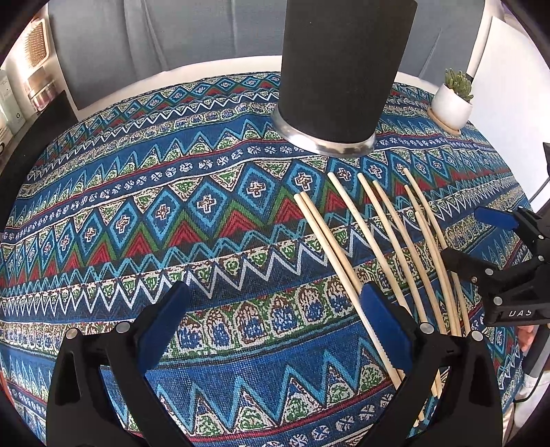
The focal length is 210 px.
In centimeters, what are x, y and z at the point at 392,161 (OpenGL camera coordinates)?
(12.0, 6.4, -18.5)

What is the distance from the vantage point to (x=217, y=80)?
25.9 centimetres

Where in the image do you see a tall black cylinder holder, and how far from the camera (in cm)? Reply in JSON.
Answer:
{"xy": [343, 76], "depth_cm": 12.3}

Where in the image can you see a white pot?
(449,106)

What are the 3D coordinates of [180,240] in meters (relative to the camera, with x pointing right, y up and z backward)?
(-0.061, -0.011, -0.131)

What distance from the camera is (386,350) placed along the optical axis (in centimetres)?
7.2

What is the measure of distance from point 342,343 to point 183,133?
0.228m

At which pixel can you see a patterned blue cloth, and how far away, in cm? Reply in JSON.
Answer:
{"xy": [171, 213], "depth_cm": 14.1}

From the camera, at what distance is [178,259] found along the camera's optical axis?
0.123m

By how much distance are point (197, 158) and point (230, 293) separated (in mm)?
119

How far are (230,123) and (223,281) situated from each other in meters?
0.162

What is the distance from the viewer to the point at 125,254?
12.2 centimetres

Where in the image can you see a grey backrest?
[154,31]

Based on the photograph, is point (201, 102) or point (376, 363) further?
point (201, 102)

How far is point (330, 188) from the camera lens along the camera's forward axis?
0.161 meters

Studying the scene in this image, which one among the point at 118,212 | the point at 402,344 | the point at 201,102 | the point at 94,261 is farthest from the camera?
the point at 201,102

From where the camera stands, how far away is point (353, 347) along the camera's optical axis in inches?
4.02

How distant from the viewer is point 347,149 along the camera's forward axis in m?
0.180

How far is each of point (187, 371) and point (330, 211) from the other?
14.1 centimetres

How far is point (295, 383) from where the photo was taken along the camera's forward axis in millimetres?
91

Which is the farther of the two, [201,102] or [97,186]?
[201,102]
